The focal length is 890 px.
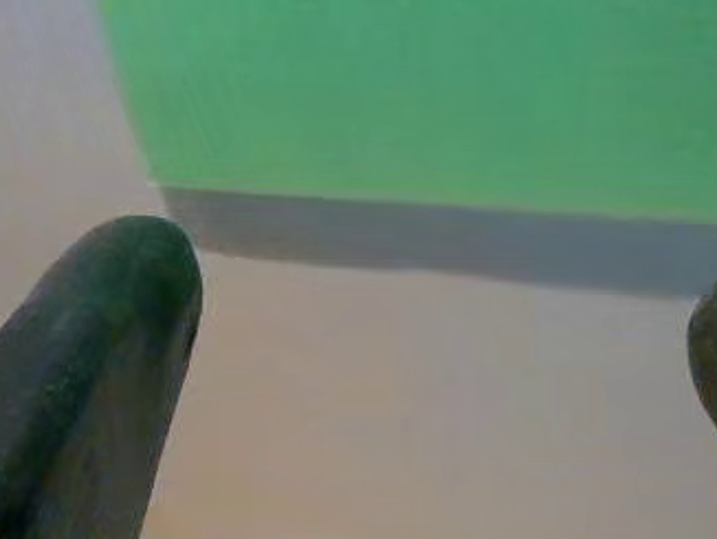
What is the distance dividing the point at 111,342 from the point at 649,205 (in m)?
0.37

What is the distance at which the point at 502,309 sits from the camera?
48.5 cm

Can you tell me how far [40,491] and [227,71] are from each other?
0.41 meters

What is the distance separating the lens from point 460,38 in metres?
0.39

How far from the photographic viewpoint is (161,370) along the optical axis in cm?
8.8

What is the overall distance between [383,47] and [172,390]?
0.33 metres

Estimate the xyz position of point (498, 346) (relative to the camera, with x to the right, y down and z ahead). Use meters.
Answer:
(0.080, 0.044, 0.505)

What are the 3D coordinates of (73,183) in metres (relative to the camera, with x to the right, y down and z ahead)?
(-0.174, -0.053, 0.552)

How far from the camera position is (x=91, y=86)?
0.50 m

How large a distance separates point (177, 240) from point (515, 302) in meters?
0.39

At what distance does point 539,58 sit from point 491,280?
0.14 metres

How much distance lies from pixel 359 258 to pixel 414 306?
43 millimetres

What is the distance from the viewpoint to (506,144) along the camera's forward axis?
0.41 m

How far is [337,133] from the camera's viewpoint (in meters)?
0.45

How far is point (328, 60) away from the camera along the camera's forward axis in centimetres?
42.2

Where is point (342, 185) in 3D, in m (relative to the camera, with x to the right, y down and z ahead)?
(-0.008, -0.044, 0.465)

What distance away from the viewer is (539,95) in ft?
1.29

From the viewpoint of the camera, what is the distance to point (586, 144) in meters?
0.40
